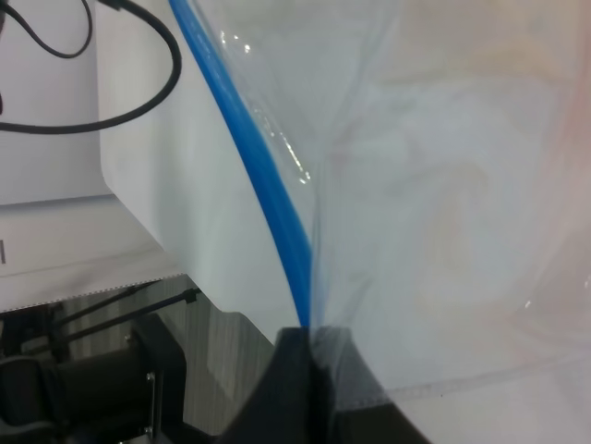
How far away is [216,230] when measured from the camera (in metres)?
0.55

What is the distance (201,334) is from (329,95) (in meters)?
2.00

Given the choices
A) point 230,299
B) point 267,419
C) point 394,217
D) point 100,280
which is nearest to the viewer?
point 267,419

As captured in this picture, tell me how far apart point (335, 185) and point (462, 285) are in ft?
0.36

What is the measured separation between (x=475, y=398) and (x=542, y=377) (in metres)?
0.05

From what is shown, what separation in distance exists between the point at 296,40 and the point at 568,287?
237mm

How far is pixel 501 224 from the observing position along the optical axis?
278mm

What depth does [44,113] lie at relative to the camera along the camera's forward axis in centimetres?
86.5

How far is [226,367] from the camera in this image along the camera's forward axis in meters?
2.11

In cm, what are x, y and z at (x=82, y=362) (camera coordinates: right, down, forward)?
(-22.2, 14.4, 58.7)

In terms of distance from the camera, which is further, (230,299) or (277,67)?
(230,299)

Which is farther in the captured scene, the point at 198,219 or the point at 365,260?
the point at 198,219

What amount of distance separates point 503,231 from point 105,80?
0.65 meters

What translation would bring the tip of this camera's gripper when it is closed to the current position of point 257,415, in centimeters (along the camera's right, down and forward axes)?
(-0.8, -0.1, -3.6)

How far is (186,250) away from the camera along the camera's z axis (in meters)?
0.62

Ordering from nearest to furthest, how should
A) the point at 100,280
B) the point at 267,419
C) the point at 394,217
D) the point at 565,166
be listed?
the point at 267,419, the point at 565,166, the point at 394,217, the point at 100,280

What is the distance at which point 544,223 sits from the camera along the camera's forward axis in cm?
25.9

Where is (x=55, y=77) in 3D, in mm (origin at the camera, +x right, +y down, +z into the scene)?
(-356, -214, 837)

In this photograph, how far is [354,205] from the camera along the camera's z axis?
1.177 feet

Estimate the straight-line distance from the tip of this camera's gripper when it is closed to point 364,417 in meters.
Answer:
0.04

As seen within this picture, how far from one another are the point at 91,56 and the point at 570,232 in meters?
0.78

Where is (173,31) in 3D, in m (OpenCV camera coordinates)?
(-0.122, -0.186, 0.556)

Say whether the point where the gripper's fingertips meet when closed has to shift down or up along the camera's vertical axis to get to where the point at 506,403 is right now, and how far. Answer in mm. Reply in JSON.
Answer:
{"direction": "down", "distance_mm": 63}

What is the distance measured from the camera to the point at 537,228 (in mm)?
263

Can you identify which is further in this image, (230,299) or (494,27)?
(230,299)

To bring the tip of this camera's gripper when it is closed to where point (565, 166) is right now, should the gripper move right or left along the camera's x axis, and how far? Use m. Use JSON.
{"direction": "right", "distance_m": 0.113}

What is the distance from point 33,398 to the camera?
0.54 m
